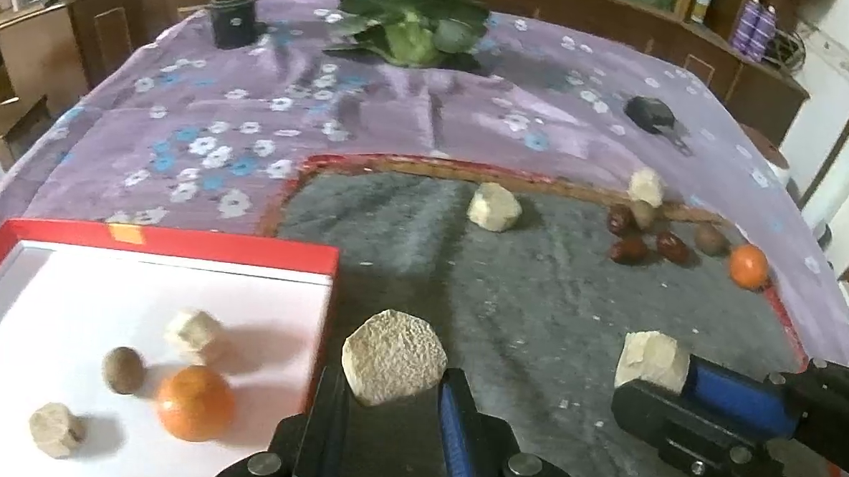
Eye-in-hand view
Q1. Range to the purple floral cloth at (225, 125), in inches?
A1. Estimated at 13.9 inches.

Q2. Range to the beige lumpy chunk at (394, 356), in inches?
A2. Estimated at 4.4 inches.

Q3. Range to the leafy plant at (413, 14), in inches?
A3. Estimated at 15.4 inches.

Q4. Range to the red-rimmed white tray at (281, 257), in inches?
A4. Estimated at 9.0 inches.

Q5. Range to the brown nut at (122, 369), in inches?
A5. Estimated at 6.8 inches.

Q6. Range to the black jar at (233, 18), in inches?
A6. Estimated at 17.6 inches.

